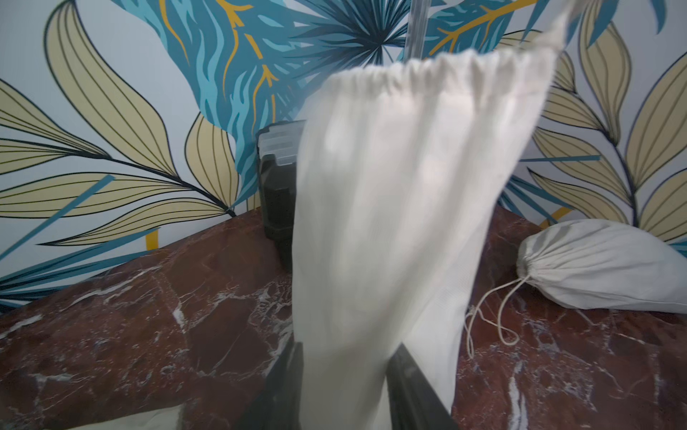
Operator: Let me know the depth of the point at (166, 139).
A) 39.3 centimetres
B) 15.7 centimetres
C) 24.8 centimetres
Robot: A) 39.3 centimetres
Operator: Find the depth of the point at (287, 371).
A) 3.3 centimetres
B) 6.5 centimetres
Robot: B) 6.5 centimetres
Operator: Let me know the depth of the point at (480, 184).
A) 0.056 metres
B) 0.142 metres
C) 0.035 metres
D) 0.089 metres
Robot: A) 0.056 metres
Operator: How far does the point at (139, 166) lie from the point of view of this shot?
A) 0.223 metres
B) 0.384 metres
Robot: B) 0.384 metres
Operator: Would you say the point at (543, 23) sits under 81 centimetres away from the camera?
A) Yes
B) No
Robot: A) Yes
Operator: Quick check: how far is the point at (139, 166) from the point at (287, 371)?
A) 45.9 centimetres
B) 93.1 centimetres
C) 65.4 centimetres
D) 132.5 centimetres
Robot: A) 45.9 centimetres
